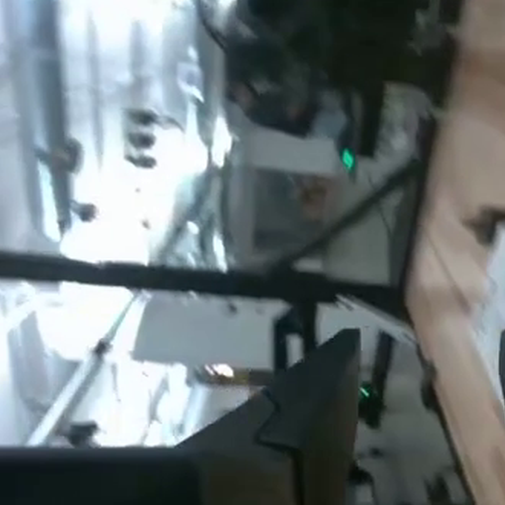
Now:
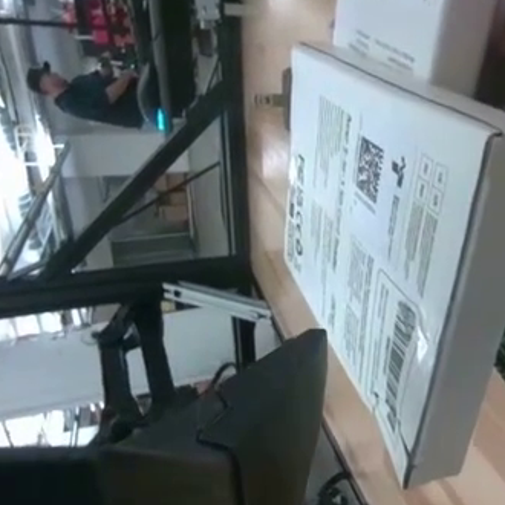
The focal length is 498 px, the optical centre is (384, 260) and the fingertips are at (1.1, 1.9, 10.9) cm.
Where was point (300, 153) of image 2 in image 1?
[495, 281]
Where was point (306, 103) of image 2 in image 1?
out of view
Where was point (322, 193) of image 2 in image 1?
[503, 308]
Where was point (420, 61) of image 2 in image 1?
out of view
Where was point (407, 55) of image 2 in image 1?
out of view
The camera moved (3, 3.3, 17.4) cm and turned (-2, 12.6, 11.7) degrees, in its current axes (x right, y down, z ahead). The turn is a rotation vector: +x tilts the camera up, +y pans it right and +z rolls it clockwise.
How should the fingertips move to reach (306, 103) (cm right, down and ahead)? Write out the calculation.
In image 1: out of view, so can't triangulate
Depth ≈ 15.7 cm
Right of the camera = (x − centre x) × depth ÷ focal length = (306 − 384) × 15.7 ÷ 498 = -2.5 cm
Down from the camera = (y − centre y) × depth ÷ focal length = (103 − 260) × 15.7 ÷ 498 = -4.9 cm
From the fingertips = (right, down, depth) − fingertips = (-2.5, -4.9, 15.7) − (1.1, 1.9, 10.9) = (-3.6, -6.8, 4.8) cm
Between the fingers? no
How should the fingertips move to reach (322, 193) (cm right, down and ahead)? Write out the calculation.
In image 1: (503, 308)
Lens distortion: small
With the camera's turn undone = (503, 308) rotated by (2, -12.6, -11.7) degrees = (397, 276)
Disparity in y = 276 − 193 = 83 px
Pixels from centre = 276 − 260 = 16 px
Depth = (focal length × move down − pixels from centre × move ahead) ÷ disparity = (498 × 3.3 − 16 × 17.4) ÷ 83 = (1643.4 − 278.4) ÷ 83 = 1365 ÷ 83 = 16.4 cm
Right of the camera = (x − centre x) × depth ÷ focal length = (322 − 384) × 16.4 ÷ 498 = -2.0 cm
Down from the camera = (y − centre y) × depth ÷ focal length = (193 − 260) × 16.4 ÷ 498 = -2.2 cm
From the fingertips = (right, down, depth) − fingertips = (-2.0, -2.2, 16.4) − (1.1, 1.9, 10.9) = (-3.1, -4.1, 5.5) cm
Between the fingers? no
